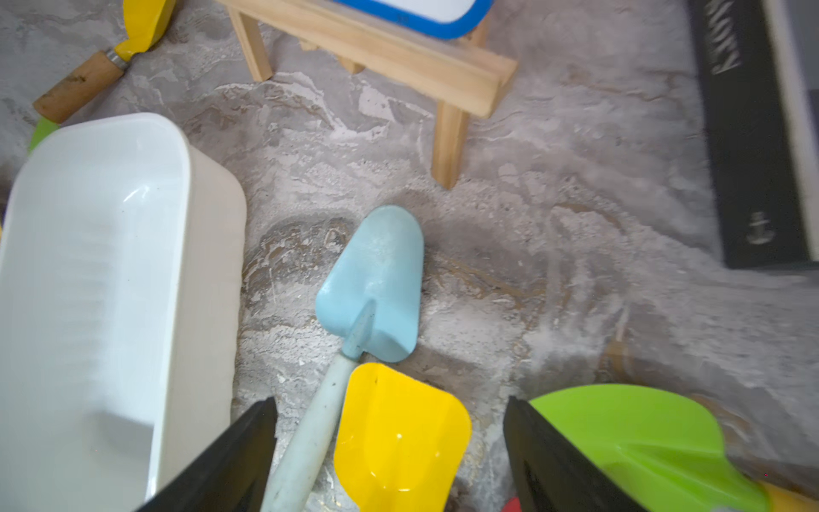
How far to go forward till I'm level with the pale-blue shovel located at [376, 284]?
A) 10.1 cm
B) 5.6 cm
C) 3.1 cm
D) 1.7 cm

A

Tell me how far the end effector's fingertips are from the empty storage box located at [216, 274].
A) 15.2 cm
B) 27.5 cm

A

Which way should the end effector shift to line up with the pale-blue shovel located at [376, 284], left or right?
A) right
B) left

B

